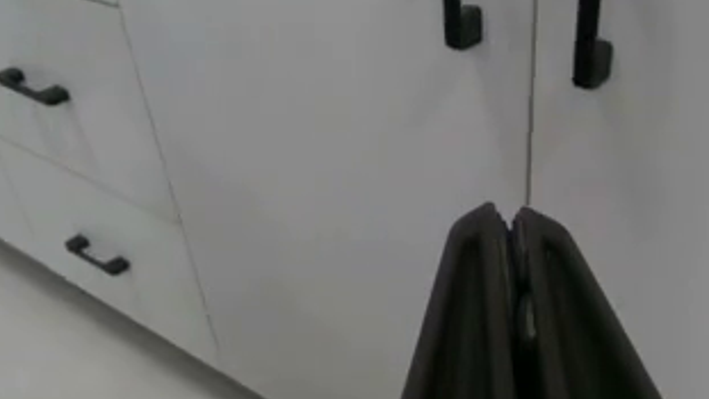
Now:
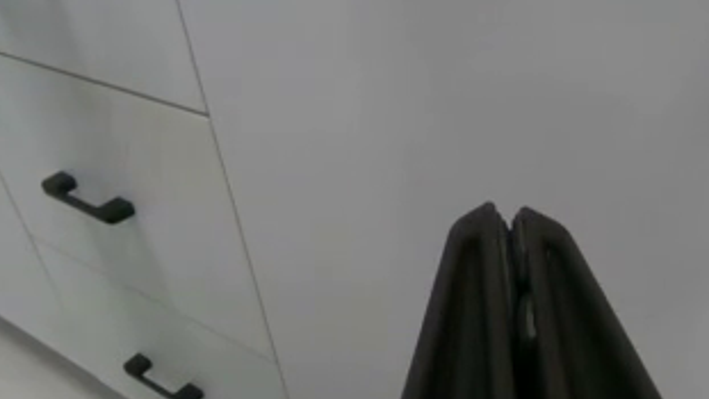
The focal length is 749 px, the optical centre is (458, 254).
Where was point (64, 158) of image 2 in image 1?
[15, 54]
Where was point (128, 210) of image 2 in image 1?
[64, 96]
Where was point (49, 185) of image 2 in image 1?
[1, 77]
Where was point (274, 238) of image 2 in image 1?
[169, 107]
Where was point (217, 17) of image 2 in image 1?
out of view
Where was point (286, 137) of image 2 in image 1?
[170, 19]
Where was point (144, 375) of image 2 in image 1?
[82, 250]
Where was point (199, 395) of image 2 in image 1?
[126, 265]
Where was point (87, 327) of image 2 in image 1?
[37, 216]
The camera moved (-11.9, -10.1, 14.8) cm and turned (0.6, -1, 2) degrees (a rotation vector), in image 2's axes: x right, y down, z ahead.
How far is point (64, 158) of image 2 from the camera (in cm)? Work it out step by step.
Same point in image 1: (15, 54)
Lens distortion: small
Corrected for the turn = (15, 54) rotated by (-0.6, 1, -2) degrees = (27, 79)
Disparity in y = 79 - 158 = -79 px
Pixels from centre = 79 - 254 = -175 px
Depth = (focal length · move down - pixels from centre · move ahead) / disparity = (749 · (-10.1) - (-175) · 14.8) / (-79) = (-7564.9 - (-2590)) / (-79) = -4974.9 / (-79) = 63.0 cm
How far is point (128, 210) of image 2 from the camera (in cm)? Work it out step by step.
Same point in image 1: (64, 96)
Lens distortion: small
Corrected for the turn = (64, 96) rotated by (-0.6, 1, -2) degrees = (76, 119)
Disparity in y = 119 - 210 = -91 px
Pixels from centre = 119 - 254 = -135 px
Depth = (focal length · move down - pixels from centre · move ahead) / disparity = (749 · (-10.1) - (-135) · 14.8) / (-91) = (-7564.9 - (-1998)) / (-91) = -5566.9 / (-91) = 61.2 cm
